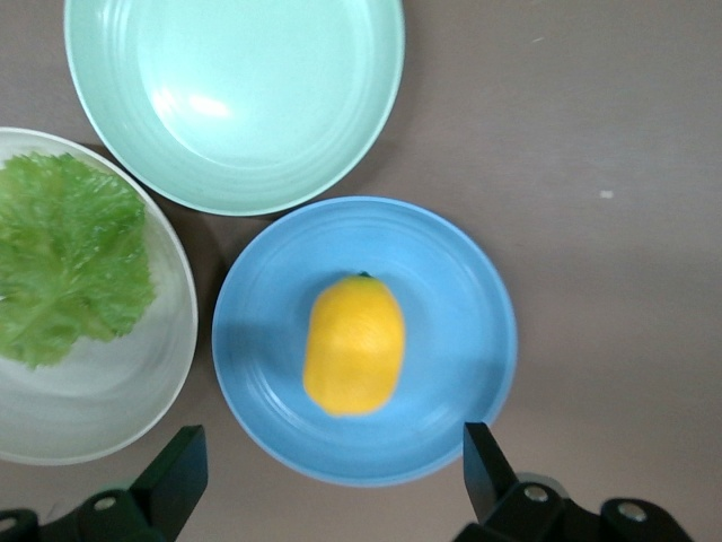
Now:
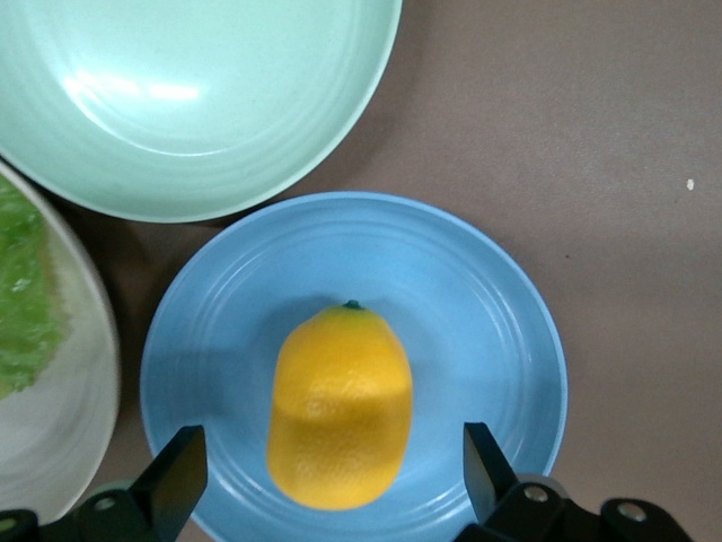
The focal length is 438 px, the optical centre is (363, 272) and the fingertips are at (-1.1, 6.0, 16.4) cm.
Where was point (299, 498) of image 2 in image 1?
[326, 401]
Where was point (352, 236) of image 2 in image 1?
[364, 228]
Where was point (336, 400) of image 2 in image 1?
[353, 336]
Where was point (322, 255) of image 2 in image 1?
[342, 241]
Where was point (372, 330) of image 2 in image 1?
[378, 291]
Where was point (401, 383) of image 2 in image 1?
[397, 327]
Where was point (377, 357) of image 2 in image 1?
[381, 308]
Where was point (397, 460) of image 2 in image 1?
[393, 380]
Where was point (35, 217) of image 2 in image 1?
[140, 211]
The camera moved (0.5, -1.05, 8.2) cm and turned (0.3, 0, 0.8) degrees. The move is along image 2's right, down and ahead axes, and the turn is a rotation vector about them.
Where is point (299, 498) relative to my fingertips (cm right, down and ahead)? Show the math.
Same point in image 1: (326, 401)
Lens distortion: small
Without the rotation = (326, 401) rotated by (-0.3, 0, -0.8) degrees = (328, 404)
Parallax in y = 404 − 498 = -94 px
Pixels from centre = 404 − 272 = 132 px
Depth = (focal length × move down − pixels from centre × move ahead) / parallax = (438 × (-1.05) − 132 × 8.2) / (-94) = (-459.9 − 1082.4) / (-94) = -1542.3 / (-94) = 16.4 cm
Right of the camera = (x − centre x) × depth / focal length = (299 − 363) × 16.4 / 438 = -2.4 cm
Down from the camera = (y − centre y) × depth / focal length = (498 − 272) × 16.4 / 438 = 8.5 cm
From the fingertips = (right, down, depth) − fingertips = (-2.4, 8.5, 16.4) − (-1.1, 6.0, 16.4) = (-1.3, 2.5, 0.0) cm
Between the fingers? no
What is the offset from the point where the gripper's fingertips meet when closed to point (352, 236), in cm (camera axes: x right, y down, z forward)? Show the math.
Same point in image 1: (364, 228)
Lens distortion: small
Without the rotation = (364, 228) rotated by (-0.3, 0, -0.8) degrees = (363, 230)
Parallax in x = 363 − 352 = 11 px
Pixels from centre = 363 − 363 = 0 px
Depth = (focal length × move right − pixels from centre × move ahead) / parallax = (438 × 0.5 − 0 × 8.2) / 11 = (219 − 0) / 11 = 219 / 11 = 19.9 cm
Right of the camera = (x − centre x) × depth / focal length = (352 − 363) × 19.9 / 438 = -0.5 cm
Down from the camera = (y − centre y) × depth / focal length = (236 − 272) × 19.9 / 438 = -1.6 cm
From the fingertips = (right, down, depth) − fingertips = (-0.5, -1.6, 19.9) − (-1.1, 6.0, 16.4) = (0.6, -7.6, 3.5) cm
Between the fingers? no
